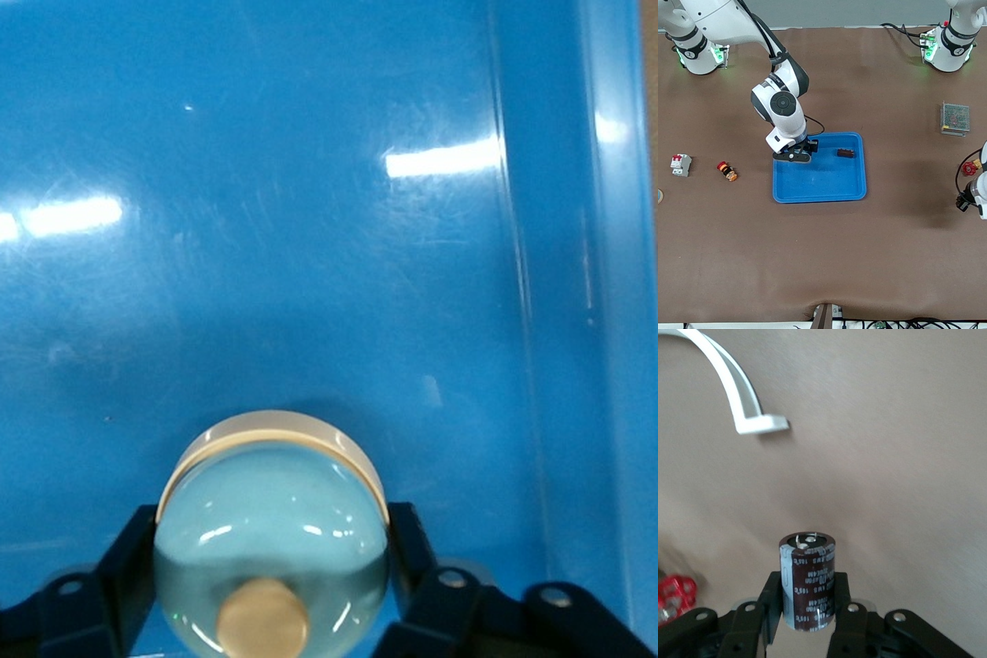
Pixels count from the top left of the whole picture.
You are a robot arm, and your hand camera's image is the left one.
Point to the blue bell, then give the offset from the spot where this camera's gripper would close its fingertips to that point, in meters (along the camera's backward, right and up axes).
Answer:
(273, 528), offset (0.049, 0.005, 0.017)

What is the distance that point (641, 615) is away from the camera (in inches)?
5.63

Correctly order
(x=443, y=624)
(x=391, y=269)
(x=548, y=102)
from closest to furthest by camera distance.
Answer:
1. (x=443, y=624)
2. (x=548, y=102)
3. (x=391, y=269)

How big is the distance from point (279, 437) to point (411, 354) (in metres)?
0.05

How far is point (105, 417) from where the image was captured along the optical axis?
6.54 inches

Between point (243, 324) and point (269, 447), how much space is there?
1.88 inches

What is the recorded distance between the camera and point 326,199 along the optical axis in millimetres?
156

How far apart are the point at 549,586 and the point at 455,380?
0.219 feet

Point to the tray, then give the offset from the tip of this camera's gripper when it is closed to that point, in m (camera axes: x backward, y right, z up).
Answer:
[280,179], offset (0.008, 0.002, 0.104)

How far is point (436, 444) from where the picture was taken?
0.17 metres

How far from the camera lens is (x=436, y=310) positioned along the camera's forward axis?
6.30 inches

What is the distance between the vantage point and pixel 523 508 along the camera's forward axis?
16.7 cm

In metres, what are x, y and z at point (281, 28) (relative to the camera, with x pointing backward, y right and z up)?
(-0.149, -0.013, 0.085)

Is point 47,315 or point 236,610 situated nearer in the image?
point 236,610

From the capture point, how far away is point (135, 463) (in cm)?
16.8

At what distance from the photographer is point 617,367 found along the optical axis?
13.4 centimetres

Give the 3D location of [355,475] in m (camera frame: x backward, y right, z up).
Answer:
(-0.132, 0.007, -0.036)

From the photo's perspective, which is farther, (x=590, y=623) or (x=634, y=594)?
(x=634, y=594)

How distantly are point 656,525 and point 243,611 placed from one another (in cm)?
10.8
